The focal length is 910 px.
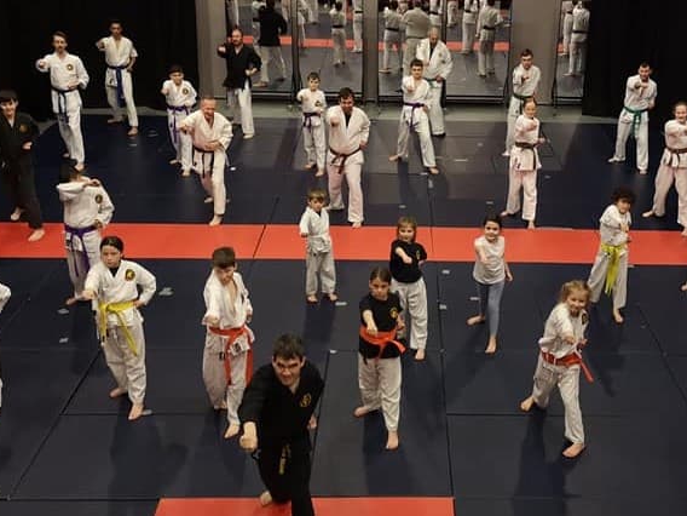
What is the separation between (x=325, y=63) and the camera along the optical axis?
15.6 meters

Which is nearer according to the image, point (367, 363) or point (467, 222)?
point (367, 363)

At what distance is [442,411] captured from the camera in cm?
678

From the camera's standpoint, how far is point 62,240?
389 inches

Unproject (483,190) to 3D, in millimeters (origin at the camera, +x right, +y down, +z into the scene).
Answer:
(1754, -843, 11459)

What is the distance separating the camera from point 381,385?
6236mm

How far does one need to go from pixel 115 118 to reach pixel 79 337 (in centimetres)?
722

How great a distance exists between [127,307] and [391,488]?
2196 millimetres

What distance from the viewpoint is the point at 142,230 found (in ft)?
33.3

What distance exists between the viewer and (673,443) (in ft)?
20.9

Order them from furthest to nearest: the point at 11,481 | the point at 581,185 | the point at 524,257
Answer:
1. the point at 581,185
2. the point at 524,257
3. the point at 11,481

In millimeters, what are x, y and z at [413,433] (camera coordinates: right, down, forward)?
(496, 1247, 6519)

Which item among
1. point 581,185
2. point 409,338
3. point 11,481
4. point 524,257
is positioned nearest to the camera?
point 11,481

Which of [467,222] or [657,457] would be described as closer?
[657,457]

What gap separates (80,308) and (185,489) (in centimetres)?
296

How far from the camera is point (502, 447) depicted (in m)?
6.34

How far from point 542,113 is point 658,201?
16.7 feet

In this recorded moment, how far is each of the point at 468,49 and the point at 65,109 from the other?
7.04 meters

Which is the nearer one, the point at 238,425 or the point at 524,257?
the point at 238,425

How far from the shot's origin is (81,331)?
793cm

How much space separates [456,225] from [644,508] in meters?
4.99

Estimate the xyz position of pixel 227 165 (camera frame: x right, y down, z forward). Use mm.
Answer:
(-1551, -1243, 12298)

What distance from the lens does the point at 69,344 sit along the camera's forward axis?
7.73 meters
